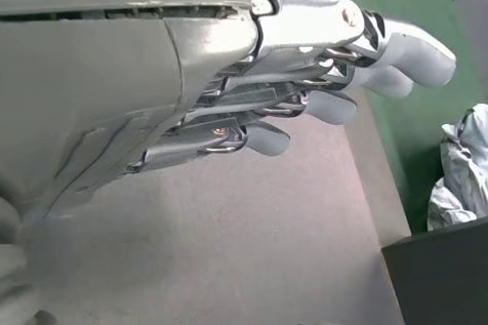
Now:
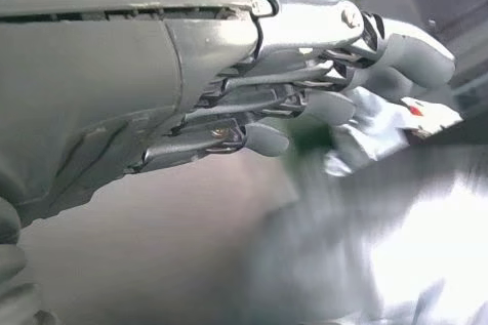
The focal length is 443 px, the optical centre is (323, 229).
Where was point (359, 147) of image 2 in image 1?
[474, 180]
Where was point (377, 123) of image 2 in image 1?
out of view
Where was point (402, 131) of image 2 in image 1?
out of view
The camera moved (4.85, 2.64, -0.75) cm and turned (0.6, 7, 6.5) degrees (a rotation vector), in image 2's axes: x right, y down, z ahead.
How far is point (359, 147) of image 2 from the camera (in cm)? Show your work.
In image 1: (474, 180)
Lens distortion: small
Without the rotation = (474, 180) rotated by (-0.6, -7, -6.5) degrees = (410, 173)
Shift in x = 410 - 359 = 51 px
Pixels from centre = 410 - 323 = 87 px
Depth = (focal length · move right - pixels from centre · move ahead) / shift = (443 · 4.85 - 87 · (-0.75)) / 51 = (2148.55 - (-65.25)) / 51 = 2213.8 / 51 = 43.4 cm
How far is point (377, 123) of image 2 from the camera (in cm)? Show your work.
In image 1: out of view, so can't triangulate
Depth by eye ≈ 44.9 cm
